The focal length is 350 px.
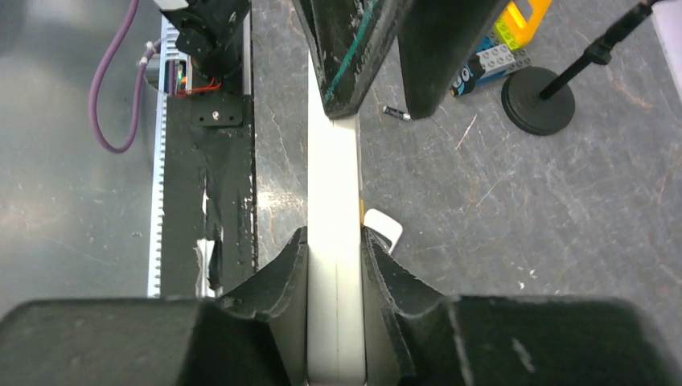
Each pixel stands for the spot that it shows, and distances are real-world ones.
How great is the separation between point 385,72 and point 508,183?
24.8 cm

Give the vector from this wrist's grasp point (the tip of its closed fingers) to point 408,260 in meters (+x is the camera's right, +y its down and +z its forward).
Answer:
(0.093, 0.072, 0.315)

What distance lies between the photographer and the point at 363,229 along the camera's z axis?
5.29 inches

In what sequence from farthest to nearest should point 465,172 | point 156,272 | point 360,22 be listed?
1. point 465,172
2. point 156,272
3. point 360,22

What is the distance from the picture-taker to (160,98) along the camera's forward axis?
0.48 metres

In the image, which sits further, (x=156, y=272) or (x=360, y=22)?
(x=156, y=272)

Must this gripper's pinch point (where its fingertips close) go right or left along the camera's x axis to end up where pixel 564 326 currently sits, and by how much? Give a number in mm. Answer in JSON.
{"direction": "right", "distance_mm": 22}

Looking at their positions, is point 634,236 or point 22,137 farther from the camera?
point 634,236

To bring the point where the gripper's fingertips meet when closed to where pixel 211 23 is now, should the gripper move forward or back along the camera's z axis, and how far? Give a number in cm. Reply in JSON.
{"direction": "forward", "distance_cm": 22.0}

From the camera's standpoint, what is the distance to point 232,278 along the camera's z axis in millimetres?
435

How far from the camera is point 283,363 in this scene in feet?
0.22

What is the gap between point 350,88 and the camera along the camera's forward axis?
12.4 cm

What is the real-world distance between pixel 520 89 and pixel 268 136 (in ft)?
1.28

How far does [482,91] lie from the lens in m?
0.54

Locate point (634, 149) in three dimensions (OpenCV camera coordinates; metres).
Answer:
(0.468, -0.070, 0.547)

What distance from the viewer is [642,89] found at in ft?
1.90

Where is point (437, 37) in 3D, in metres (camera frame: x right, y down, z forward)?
(0.051, -0.080, 0.178)

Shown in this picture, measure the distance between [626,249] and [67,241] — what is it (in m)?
0.76

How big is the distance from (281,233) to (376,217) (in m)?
0.13

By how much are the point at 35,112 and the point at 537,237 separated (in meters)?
0.71

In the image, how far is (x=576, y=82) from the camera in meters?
0.57

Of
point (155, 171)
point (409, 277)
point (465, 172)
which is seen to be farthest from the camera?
point (465, 172)

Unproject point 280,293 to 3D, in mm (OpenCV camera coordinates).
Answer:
(-14, 23, 80)

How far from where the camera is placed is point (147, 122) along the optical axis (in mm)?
473

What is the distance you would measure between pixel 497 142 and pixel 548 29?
24.6 centimetres

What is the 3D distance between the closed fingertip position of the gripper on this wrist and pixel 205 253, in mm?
337

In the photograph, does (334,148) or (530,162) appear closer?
(334,148)
